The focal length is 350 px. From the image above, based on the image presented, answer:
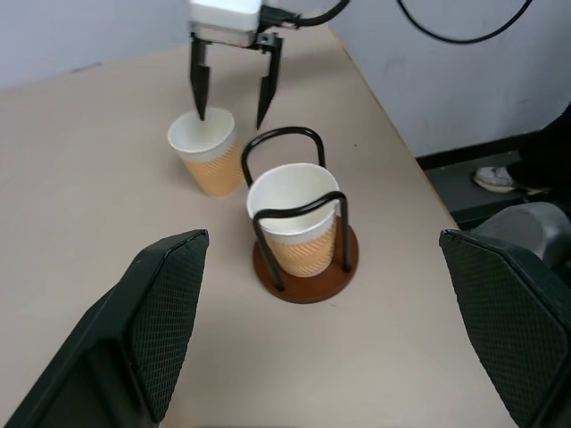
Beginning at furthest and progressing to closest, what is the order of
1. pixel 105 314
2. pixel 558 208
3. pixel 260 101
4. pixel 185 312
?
pixel 558 208 > pixel 260 101 > pixel 185 312 > pixel 105 314

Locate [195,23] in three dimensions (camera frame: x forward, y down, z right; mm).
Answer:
(278, -153, -71)

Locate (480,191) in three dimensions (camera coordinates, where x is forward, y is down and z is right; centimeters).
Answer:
(111.8, -7.7, 62.5)

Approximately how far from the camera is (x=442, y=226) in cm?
35.0

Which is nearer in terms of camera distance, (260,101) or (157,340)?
(157,340)

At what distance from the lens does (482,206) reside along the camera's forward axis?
1.038 m

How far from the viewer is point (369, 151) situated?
0.427m

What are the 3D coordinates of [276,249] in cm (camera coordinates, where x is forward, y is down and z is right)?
(28.6, 2.8, -0.7)

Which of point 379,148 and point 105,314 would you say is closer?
point 105,314

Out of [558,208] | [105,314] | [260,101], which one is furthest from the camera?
[558,208]

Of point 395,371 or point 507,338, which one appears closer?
point 507,338

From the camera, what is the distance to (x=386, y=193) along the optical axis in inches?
15.19

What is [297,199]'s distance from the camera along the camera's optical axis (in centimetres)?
31.5

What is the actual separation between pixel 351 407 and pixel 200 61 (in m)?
0.330

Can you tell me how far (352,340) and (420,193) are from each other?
0.175 meters

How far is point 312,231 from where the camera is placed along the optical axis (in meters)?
0.258

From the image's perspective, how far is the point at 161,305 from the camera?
71 mm

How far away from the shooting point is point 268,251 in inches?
11.01

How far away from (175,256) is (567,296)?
0.079 m

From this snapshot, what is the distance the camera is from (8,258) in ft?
1.391

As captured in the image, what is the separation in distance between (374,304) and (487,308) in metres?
0.245

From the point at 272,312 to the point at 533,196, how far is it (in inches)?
39.27

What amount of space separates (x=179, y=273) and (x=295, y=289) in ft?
0.840
